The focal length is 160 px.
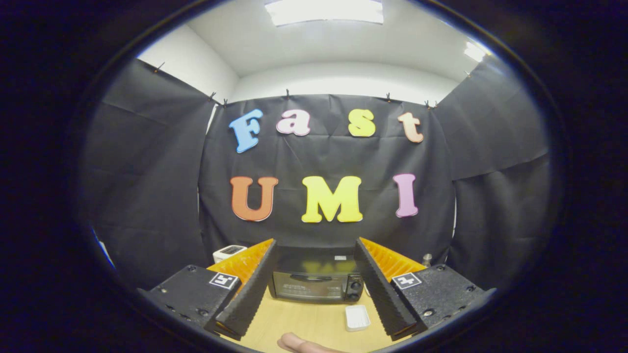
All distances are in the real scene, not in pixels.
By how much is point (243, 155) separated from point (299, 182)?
0.425 m

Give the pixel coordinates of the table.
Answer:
(304, 318)

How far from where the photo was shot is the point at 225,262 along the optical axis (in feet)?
0.290

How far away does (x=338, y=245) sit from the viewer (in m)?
0.792

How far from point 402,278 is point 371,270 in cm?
3.2

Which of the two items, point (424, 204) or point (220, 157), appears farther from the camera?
point (220, 157)

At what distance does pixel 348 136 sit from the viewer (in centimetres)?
94.9

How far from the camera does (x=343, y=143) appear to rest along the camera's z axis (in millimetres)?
937

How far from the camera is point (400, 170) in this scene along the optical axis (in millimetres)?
877

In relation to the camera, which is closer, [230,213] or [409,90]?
[230,213]

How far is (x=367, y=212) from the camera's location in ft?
2.742

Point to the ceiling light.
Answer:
[324, 11]

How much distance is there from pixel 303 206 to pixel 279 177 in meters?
0.236

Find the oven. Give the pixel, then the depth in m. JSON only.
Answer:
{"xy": [316, 280], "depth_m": 0.408}

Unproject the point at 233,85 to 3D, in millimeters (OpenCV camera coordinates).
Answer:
(-1191, -1518, 1578)

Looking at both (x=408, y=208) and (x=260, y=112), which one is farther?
(x=260, y=112)

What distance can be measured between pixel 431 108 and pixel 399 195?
39.25 inches

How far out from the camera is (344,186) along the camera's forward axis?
885 mm

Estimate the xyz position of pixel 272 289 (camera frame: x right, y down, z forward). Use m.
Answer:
(-0.164, 0.455, 0.404)

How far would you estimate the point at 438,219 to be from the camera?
77.1 centimetres
